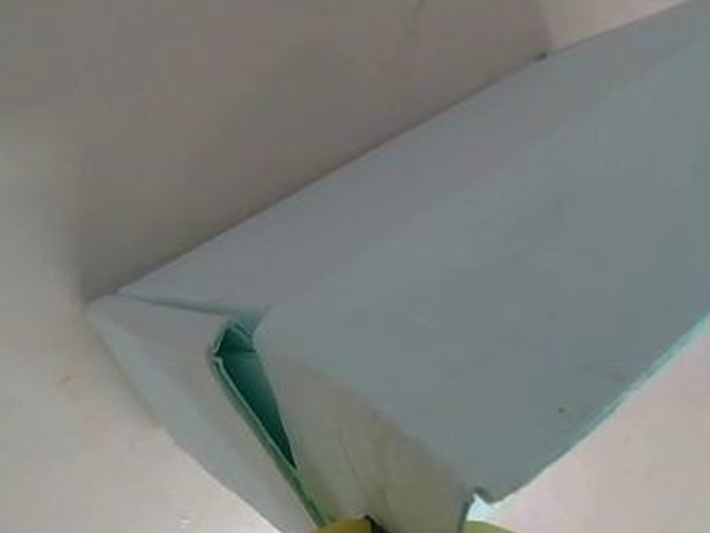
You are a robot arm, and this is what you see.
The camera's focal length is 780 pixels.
- farther target (the paper box located at (619, 251), point (241, 50)): point (241, 50)
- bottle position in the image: can't see any bottle
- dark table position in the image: not found
- viewer distance to point (203, 158) (centimetres): 19.5
